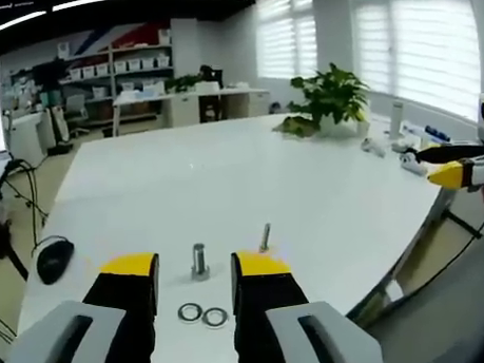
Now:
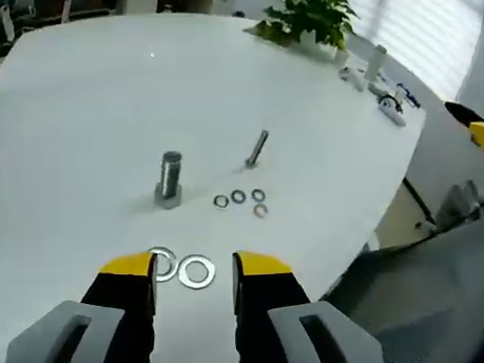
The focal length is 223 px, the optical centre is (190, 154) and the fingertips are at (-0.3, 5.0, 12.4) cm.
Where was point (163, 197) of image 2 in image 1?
[197, 273]
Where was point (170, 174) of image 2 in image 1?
[198, 258]
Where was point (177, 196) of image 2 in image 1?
[206, 272]
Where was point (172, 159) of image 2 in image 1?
[198, 248]
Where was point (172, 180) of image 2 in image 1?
[200, 262]
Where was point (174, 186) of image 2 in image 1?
[202, 265]
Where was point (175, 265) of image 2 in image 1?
[200, 315]
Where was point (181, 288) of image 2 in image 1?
[204, 329]
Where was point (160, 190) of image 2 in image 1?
[194, 269]
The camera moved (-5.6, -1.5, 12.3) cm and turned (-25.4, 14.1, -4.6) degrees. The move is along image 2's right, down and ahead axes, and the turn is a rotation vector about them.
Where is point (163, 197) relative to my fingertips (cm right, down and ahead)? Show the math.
In image 1: (197, 273)
Lens distortion: too large to triangulate
Estimated depth ≈ 23.8 cm
Right of the camera = (x - centre x) × depth / focal length = (163 - 190) × 23.8 / 223 = -2.9 cm
Down from the camera = (y - centre y) × depth / focal length = (197 - 154) × 23.8 / 223 = 4.6 cm
Offset = (right, down, depth) - fingertips = (-2.9, 4.6, 23.8) - (-0.3, 5.0, 12.4) = (-2.6, -0.4, 11.4) cm
Would the fingertips close on that exact spot? no
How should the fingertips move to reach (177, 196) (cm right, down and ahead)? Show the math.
In image 1: (206, 272)
Lens distortion: too large to triangulate
Estimated depth ≈ 24.6 cm
Right of the camera = (x - centre x) × depth / focal length = (177 - 190) × 24.6 / 223 = -1.4 cm
Down from the camera = (y - centre y) × depth / focal length = (196 - 154) × 24.6 / 223 = 4.6 cm
Offset = (right, down, depth) - fingertips = (-1.4, 4.6, 24.6) - (-0.3, 5.0, 12.4) = (-1.1, -0.4, 12.2) cm
Would the fingertips close on that exact spot? no
